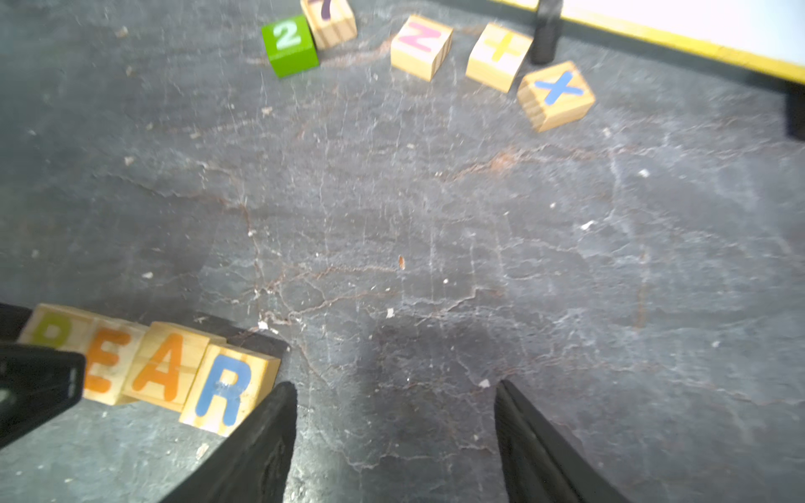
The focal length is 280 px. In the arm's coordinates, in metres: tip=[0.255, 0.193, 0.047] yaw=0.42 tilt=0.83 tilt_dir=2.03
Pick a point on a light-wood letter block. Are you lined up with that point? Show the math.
Light-wood letter block: at (236, 376)
Going straight down, the gripper lands at: (401, 392)
Gap right in the picture ~ -0.073 m
Gap up in the picture ~ 0.006 m
Picture right, in the arm's axes = (cos(yaw), sin(yaw)) = (cos(0.42), sin(0.42)) = (0.913, 0.408)
Picture up, in the arm's axes = (-sin(yaw), cos(yaw)) = (-0.408, 0.913)
Move = gap right * picture right + gap up * picture up = -0.073 * (0.913, 0.408) + 0.006 * (-0.408, 0.913) = (-0.069, -0.024) m
Target = tip + move = (0.255, 0.193) + (-0.069, -0.024) = (0.186, 0.169) m
Length of the move = sqrt((-0.069)**2 + (-0.024)**2) = 0.073 m
Lined up (within 0.02 m)? 0.073 >= 0.02, so no
